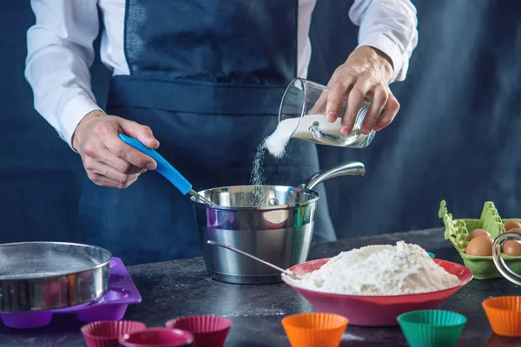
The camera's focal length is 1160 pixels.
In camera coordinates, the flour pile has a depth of 1.30 m.
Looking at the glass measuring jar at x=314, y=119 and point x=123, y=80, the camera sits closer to the glass measuring jar at x=314, y=119.
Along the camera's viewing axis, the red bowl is 1.28 m out.
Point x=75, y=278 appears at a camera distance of 1.29 m.
